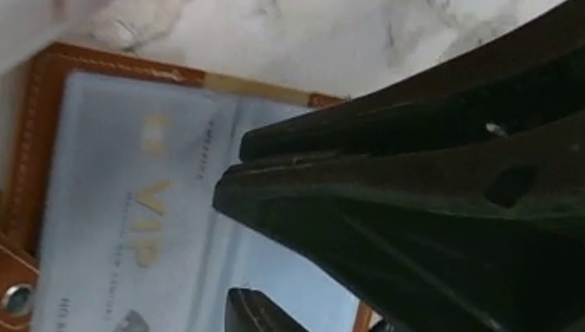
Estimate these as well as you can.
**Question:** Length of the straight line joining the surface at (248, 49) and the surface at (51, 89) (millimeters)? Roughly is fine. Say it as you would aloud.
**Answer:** seventy-three millimetres

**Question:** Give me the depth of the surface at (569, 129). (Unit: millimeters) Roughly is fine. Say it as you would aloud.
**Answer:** one hundred thirty-one millimetres

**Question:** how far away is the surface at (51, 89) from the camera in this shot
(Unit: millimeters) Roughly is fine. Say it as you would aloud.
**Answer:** one hundred eighty millimetres

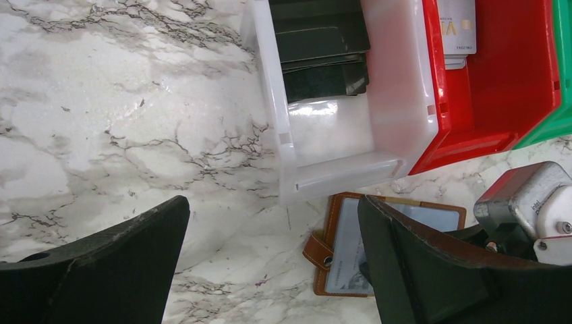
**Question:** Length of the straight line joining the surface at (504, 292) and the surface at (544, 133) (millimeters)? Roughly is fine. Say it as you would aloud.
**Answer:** three hundred twenty millimetres

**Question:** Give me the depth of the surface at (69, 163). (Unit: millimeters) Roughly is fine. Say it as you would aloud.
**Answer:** two hundred twenty-eight millimetres

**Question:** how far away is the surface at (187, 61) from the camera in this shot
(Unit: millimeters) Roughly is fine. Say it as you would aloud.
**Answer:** two hundred forty-three millimetres

